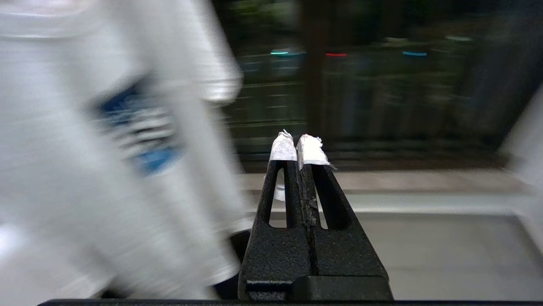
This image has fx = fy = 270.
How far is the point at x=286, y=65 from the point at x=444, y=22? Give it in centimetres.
Approximately 46.4 cm

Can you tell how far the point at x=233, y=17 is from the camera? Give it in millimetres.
Approximately 817 mm

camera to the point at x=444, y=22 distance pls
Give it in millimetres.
Approximately 763 mm

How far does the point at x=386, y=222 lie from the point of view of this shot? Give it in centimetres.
Approximately 128.5 cm

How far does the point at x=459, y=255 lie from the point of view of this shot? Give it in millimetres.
Approximately 1130 mm

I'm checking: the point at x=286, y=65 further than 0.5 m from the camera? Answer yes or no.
Yes

